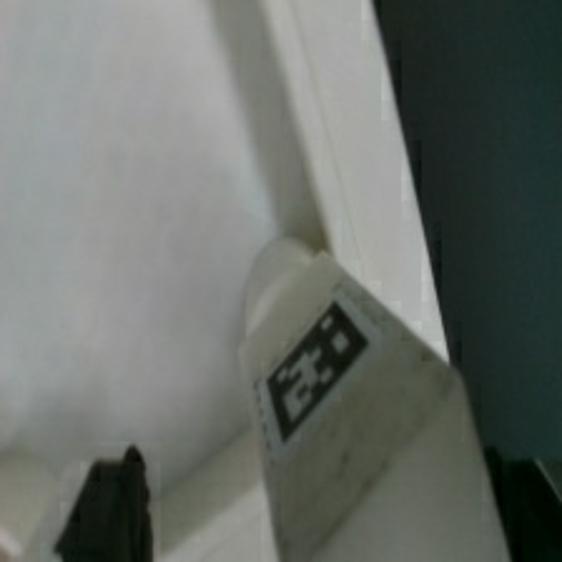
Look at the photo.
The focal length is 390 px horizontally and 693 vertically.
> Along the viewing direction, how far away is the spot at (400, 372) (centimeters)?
6.8 cm
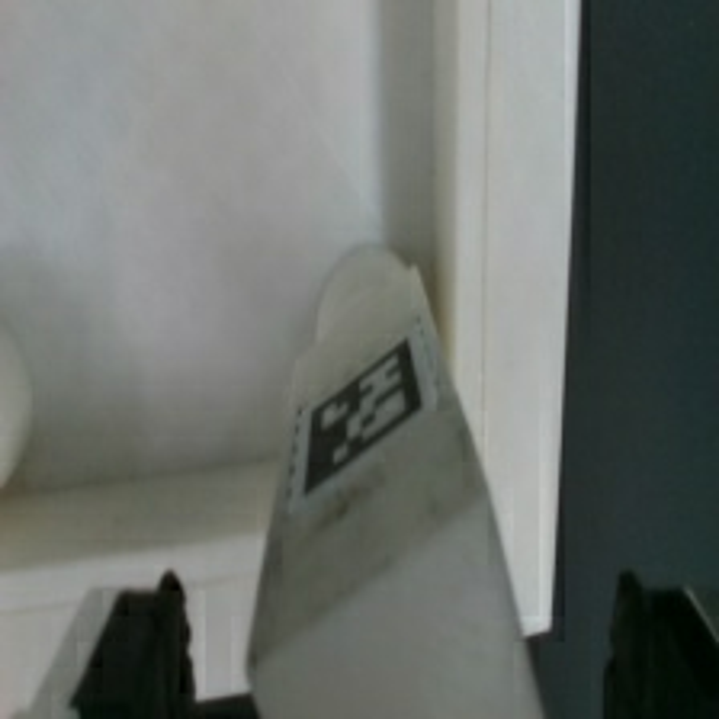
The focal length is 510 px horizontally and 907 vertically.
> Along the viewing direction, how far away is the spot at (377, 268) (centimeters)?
13.7 cm
